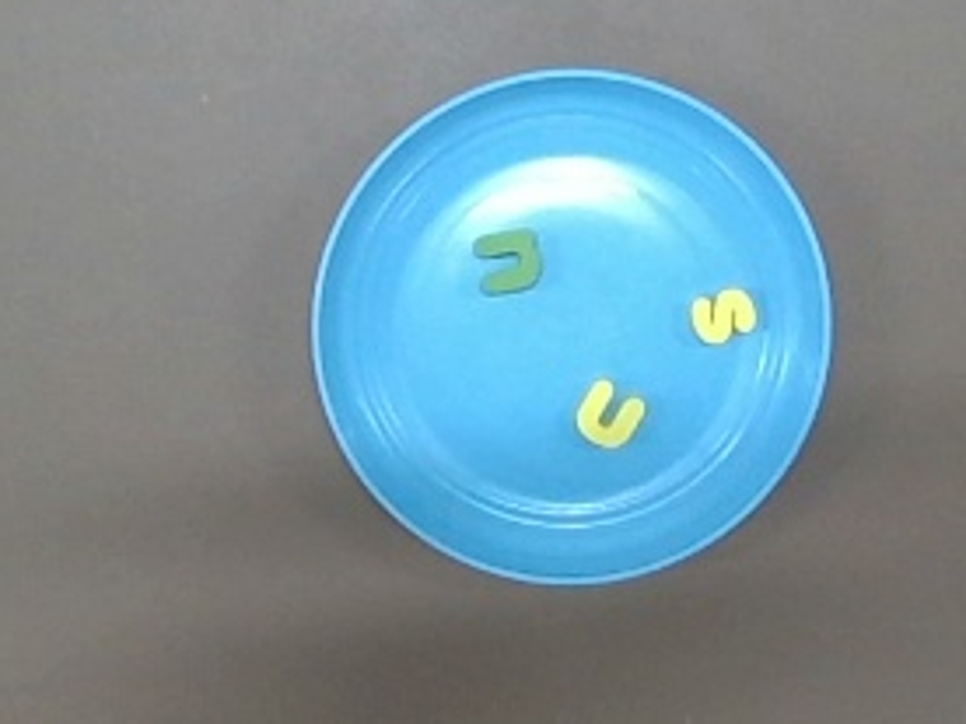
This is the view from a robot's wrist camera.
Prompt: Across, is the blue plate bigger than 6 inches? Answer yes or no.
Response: Yes

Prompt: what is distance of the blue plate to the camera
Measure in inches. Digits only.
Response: 21.0

